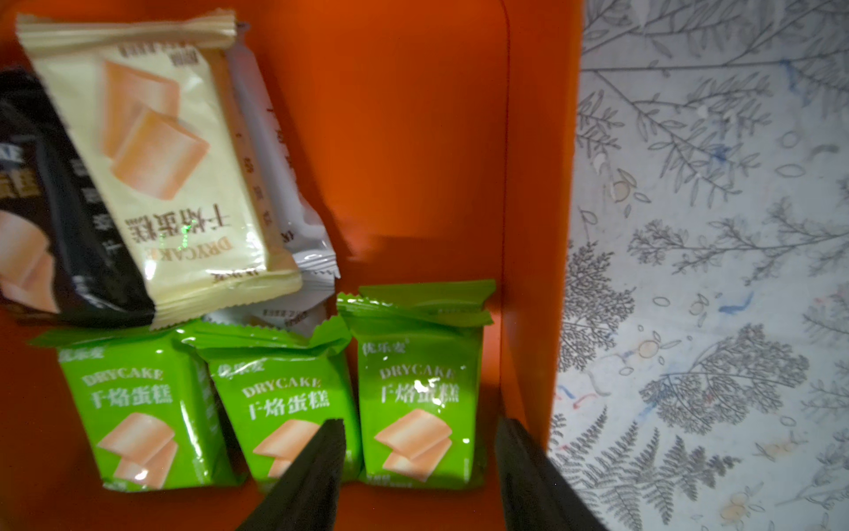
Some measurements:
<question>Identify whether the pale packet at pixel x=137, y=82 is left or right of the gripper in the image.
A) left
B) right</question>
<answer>A</answer>
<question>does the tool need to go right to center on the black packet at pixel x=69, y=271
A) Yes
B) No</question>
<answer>B</answer>
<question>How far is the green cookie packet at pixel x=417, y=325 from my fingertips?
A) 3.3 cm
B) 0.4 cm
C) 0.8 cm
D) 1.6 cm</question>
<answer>A</answer>
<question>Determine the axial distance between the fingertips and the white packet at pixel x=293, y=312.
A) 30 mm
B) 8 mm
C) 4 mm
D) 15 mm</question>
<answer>A</answer>
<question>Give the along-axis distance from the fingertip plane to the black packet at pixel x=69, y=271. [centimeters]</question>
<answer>2.0 cm</answer>
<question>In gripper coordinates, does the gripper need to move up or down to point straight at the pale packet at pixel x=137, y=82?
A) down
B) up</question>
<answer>B</answer>
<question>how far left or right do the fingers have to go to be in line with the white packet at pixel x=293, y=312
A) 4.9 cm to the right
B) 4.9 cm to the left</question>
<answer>B</answer>
